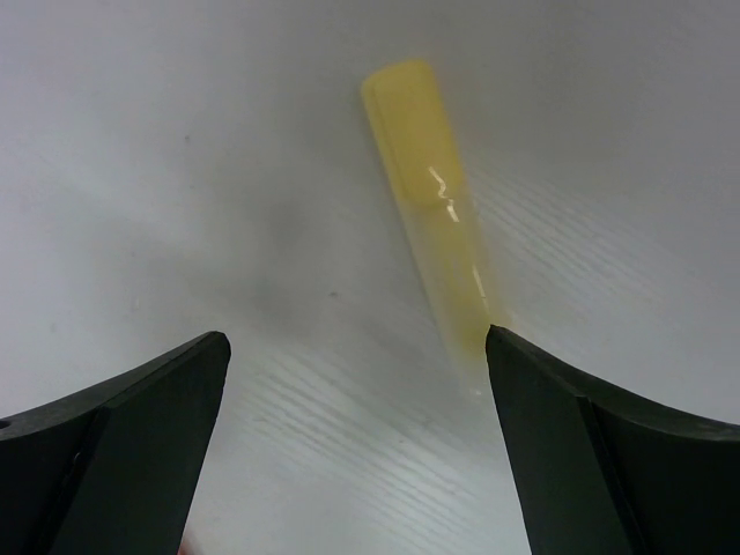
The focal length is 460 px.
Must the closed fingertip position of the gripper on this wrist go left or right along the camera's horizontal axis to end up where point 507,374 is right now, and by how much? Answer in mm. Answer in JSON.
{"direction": "right", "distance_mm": 43}

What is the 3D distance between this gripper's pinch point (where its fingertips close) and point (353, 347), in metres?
0.026

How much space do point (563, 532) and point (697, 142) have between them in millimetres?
131

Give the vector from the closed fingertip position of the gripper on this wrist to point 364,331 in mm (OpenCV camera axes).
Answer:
(2, 0, 23)

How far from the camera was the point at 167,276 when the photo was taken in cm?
17.5

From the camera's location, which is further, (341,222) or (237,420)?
(237,420)

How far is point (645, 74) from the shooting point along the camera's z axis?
146mm

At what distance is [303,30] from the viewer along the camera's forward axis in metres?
0.152

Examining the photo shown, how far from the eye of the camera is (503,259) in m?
0.162

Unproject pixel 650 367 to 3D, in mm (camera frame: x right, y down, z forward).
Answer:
(102, 32, 166)

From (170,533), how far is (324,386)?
0.079m

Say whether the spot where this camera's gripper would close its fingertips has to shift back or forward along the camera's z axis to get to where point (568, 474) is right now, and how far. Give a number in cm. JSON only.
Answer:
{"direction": "back", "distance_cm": 6.1}

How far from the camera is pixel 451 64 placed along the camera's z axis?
0.150m

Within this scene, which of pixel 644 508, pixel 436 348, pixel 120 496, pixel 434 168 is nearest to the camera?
pixel 644 508

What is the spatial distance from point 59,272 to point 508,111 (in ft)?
0.587

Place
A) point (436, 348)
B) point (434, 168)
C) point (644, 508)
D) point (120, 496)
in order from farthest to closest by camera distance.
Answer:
point (436, 348)
point (434, 168)
point (120, 496)
point (644, 508)

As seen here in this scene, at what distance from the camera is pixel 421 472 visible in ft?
0.600

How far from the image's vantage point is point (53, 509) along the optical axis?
0.226 feet

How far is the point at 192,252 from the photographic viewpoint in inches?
6.76

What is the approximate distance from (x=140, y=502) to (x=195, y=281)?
0.095 m

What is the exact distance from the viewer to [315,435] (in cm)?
18.4

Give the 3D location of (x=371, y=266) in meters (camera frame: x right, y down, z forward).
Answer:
(0.000, -0.005, 0.167)

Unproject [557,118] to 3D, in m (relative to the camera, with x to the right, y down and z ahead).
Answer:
(0.062, -0.054, 0.151)

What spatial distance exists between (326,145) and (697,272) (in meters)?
0.136

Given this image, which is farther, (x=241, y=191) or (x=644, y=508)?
(x=241, y=191)

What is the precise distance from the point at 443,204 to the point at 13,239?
0.547ft

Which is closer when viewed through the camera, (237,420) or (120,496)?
(120,496)
